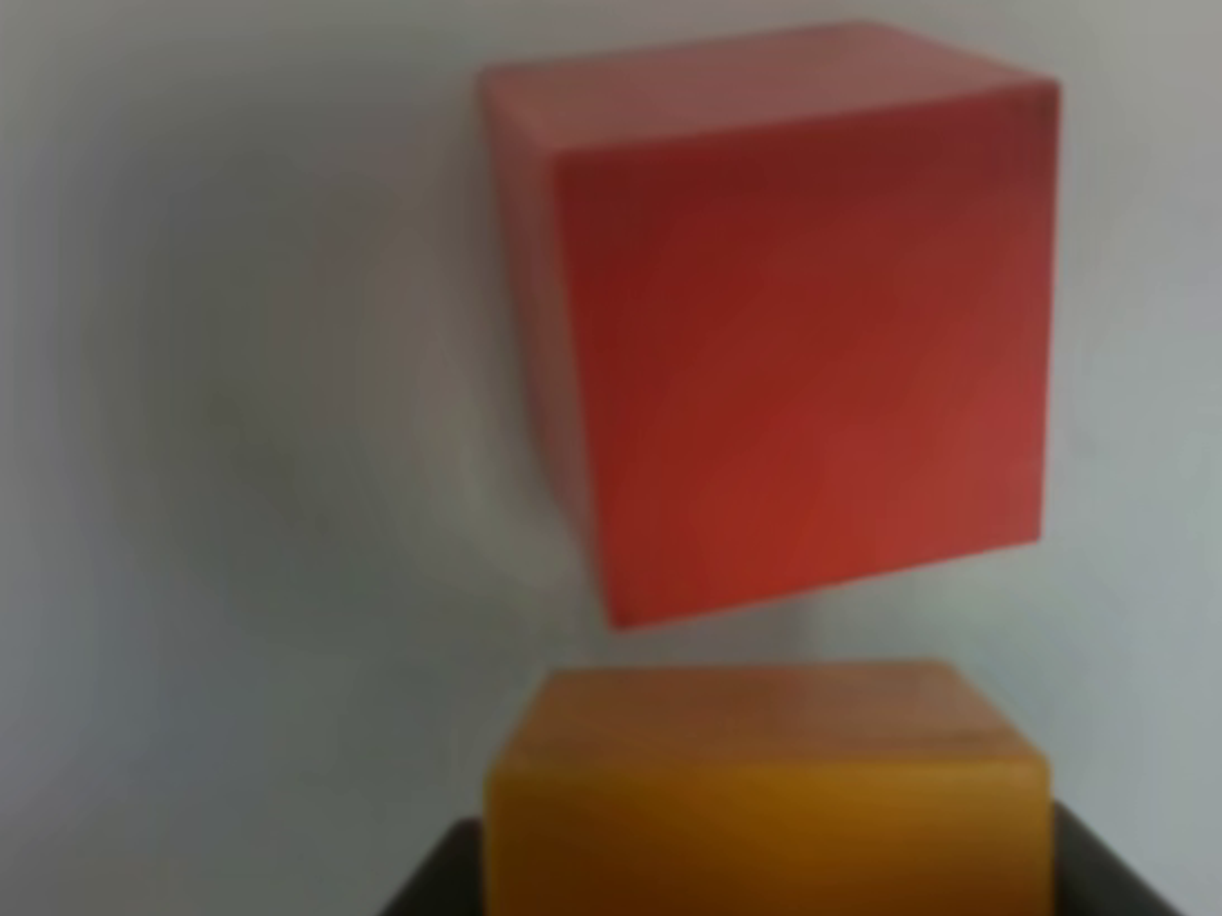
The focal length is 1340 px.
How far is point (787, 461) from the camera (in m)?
0.109
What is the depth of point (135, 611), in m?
0.136
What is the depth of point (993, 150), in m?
0.103
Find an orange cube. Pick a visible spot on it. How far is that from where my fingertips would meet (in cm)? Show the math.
Where the fingertips would meet: at (744, 889), depth: about 12.0 cm
Orange cube: at (789, 865), depth: about 10.2 cm
Forward = object depth - fingertip depth = 10.2 - 12.0 = -1.8 cm
Right of the fingertips: about 0.3 cm
Down from the fingertips: about -0.6 cm
Total distance = sqrt(forward^2 + right^2 + down^2) = sqrt((-1.8)^2 + 0.3^2 + (-0.6)^2) = 1.9 cm
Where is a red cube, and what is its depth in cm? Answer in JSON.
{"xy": [778, 240], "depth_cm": 10.0}
